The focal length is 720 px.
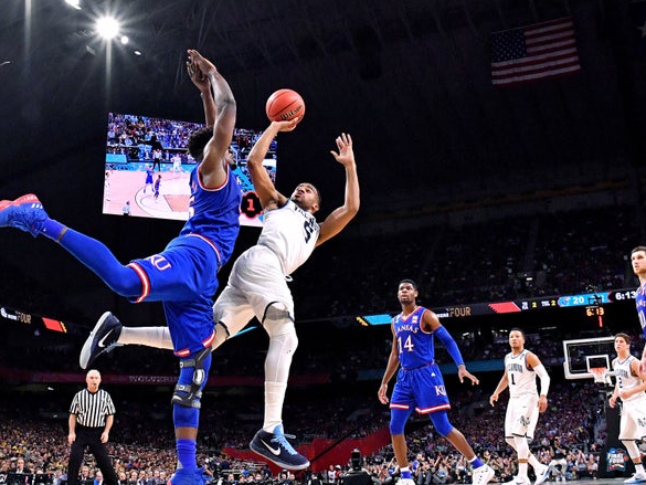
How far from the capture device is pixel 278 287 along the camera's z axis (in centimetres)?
449

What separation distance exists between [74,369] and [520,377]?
78.7 ft

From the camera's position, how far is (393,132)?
28.2 meters

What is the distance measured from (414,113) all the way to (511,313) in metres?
8.66

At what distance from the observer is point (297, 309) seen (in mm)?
31915

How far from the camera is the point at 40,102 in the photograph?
24.2m

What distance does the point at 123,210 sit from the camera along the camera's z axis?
2409 cm

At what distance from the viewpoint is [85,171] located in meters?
29.0

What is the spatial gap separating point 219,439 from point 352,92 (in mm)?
14856

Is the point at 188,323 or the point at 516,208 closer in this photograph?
the point at 188,323

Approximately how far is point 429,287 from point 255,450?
26.2 meters

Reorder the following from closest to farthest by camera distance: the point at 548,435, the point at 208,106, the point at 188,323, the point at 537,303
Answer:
1. the point at 188,323
2. the point at 208,106
3. the point at 548,435
4. the point at 537,303

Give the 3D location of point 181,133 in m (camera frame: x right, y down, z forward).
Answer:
(-4.92, -3.80, 24.81)

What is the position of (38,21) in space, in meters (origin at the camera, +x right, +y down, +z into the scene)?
(-8.15, -6.32, 20.31)

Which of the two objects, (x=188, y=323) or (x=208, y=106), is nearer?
(x=188, y=323)

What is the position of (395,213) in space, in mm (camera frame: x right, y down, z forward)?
(3422, -1349, 33727)

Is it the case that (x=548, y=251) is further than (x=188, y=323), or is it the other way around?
(x=548, y=251)

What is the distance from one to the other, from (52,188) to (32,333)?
273 inches

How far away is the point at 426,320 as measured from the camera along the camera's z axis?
779 centimetres

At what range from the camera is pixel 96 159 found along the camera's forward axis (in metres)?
28.8

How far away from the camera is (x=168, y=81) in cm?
2532

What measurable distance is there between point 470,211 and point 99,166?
16.5m

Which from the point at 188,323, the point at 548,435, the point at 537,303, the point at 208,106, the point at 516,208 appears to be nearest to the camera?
the point at 188,323
